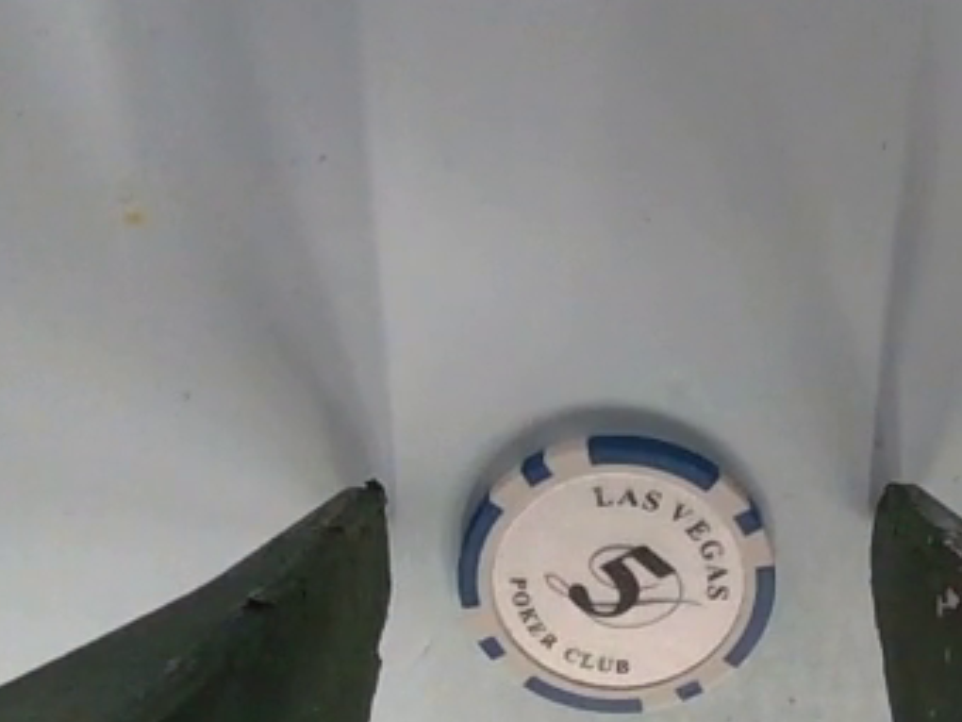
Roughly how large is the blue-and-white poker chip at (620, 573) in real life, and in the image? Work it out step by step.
True size ≈ 3.9 cm
Edges: (459, 573), (773, 573)
Size in pixels = 773 - 459 = 314 px
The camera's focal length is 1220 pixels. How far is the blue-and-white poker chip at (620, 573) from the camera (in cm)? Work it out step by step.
Distance from the camera = focal length * true size / size in pixels = 1220 * 3.9 / 314 = 15.2 cm
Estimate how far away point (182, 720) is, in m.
0.083
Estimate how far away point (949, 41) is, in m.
0.129
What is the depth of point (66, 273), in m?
0.140
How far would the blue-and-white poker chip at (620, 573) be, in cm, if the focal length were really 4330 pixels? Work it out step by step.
Distance from the camera = focal length * true size / size in pixels = 4330 * 3.9 / 314 = 53.8 cm
